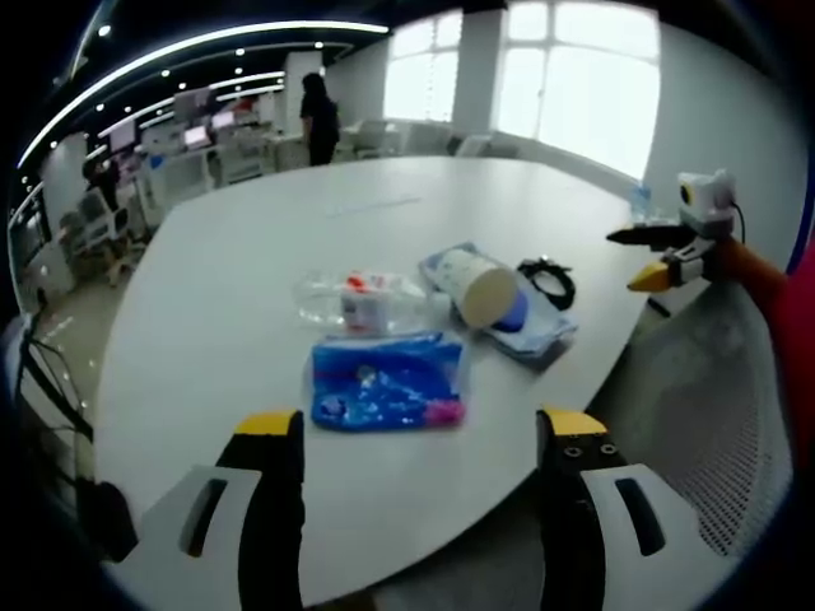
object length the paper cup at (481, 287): 9.6 centimeters
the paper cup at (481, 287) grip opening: 6.2 centimeters
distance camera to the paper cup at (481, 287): 26.4 centimeters
